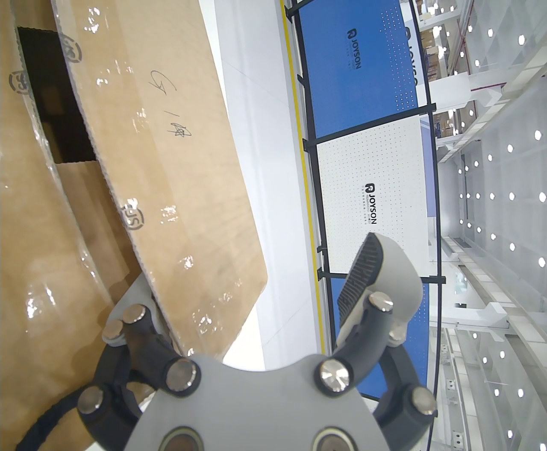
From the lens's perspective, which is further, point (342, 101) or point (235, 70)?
point (342, 101)

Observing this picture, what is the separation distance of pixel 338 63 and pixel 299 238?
179.2cm

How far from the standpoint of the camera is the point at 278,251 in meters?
1.746

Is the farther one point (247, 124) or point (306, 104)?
point (306, 104)

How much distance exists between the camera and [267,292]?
5.187 ft

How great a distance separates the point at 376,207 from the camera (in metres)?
2.022

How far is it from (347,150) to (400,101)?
60.3cm

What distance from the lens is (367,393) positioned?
2168 millimetres

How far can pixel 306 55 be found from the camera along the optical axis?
82.91 inches

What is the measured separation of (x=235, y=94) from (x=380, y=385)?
299.6cm

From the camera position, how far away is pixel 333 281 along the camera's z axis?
2.371 metres

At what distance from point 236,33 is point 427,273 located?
2.539 metres

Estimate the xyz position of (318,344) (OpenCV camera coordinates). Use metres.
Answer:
(0.586, 1.322, 2.317)

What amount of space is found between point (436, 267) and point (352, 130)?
4.917 ft

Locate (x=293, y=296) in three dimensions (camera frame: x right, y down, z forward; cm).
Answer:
(24.7, 65.0, 191.2)

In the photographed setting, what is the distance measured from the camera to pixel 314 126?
7.345 ft

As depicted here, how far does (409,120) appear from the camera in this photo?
173.0cm

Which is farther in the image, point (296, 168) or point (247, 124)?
point (296, 168)

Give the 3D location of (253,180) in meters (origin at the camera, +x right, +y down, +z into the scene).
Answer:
(-0.095, -0.332, 1.525)

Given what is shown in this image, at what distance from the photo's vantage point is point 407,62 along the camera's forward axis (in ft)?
5.352

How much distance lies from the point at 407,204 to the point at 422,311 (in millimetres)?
976
